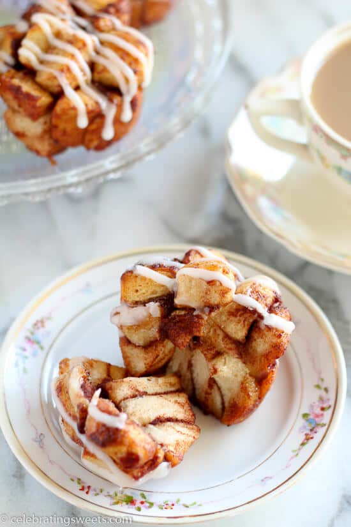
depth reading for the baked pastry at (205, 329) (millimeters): 433
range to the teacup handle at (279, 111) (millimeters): 539
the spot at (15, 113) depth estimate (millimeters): 516
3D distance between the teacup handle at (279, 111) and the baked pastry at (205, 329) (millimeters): 157
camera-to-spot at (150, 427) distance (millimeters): 414
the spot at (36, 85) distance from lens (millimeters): 507
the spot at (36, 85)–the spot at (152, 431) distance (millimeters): 191
